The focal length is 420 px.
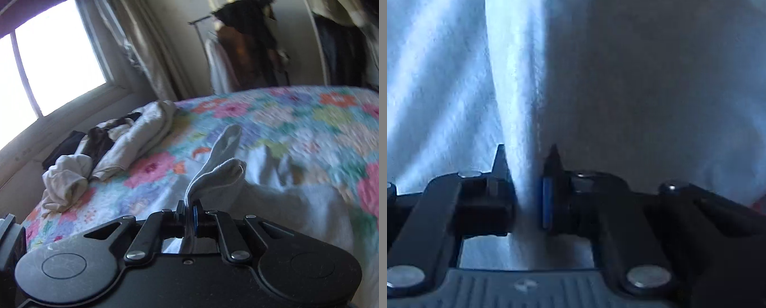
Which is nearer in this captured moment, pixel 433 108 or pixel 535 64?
pixel 535 64

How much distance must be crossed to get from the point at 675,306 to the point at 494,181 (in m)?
0.062

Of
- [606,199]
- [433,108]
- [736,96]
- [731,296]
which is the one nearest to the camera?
[731,296]

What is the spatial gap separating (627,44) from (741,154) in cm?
9.0

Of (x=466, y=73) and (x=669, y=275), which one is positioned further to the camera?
(x=466, y=73)

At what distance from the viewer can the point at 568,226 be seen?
0.338 ft

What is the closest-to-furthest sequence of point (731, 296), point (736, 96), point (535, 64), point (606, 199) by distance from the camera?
point (731, 296)
point (606, 199)
point (535, 64)
point (736, 96)

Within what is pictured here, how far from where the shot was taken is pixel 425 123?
20.2 cm

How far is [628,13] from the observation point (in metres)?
0.240

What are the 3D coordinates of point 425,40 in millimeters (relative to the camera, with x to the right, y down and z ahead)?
(-84, -62, 219)

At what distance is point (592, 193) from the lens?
0.100 metres

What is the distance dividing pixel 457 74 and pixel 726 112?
0.152 meters

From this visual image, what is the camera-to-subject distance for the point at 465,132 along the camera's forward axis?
8.14 inches

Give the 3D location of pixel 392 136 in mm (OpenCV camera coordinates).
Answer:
(-90, -6, 192)

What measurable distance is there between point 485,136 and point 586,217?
4.81 inches

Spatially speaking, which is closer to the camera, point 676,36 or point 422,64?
point 422,64

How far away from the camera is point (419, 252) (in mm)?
70

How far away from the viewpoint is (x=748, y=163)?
0.220m

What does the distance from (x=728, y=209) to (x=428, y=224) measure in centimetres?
6.4

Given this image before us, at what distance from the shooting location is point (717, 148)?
217 millimetres

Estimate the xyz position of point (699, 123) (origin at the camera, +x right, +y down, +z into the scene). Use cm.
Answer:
(6.7, -1.4, 22.2)

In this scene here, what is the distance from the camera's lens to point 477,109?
0.213m
